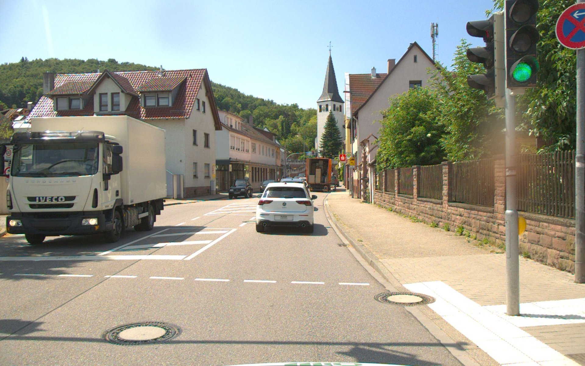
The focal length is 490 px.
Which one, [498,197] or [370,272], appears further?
[498,197]

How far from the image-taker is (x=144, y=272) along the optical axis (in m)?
8.09

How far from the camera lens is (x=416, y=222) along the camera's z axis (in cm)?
1630

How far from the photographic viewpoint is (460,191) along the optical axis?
42.6 ft

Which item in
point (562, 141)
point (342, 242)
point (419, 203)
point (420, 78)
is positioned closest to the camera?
point (562, 141)

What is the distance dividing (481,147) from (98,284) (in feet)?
32.2

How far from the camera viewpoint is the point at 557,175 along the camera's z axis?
8137 millimetres

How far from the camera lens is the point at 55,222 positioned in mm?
11384

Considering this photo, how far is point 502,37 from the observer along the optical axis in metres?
5.58

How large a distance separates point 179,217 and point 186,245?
10.3 m

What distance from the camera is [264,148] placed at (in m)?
77.8

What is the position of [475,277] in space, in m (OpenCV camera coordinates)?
(2.68, 1.39, 7.40)

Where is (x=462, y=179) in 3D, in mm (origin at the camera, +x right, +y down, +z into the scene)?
(4303, -10, 12800)

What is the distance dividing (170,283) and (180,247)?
3.69 metres

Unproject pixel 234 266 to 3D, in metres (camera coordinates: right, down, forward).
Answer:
(-1.12, 1.47, 8.77)

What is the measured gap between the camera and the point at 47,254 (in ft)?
33.6

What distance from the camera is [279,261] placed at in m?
9.34

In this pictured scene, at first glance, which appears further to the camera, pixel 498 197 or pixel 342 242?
pixel 342 242

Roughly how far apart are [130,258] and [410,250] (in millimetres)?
5625

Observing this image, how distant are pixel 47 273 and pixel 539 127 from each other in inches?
351

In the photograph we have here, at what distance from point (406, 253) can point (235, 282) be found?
3.93 metres

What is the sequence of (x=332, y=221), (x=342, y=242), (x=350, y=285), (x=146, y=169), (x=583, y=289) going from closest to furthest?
1. (x=583, y=289)
2. (x=350, y=285)
3. (x=342, y=242)
4. (x=146, y=169)
5. (x=332, y=221)

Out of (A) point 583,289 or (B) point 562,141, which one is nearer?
(A) point 583,289
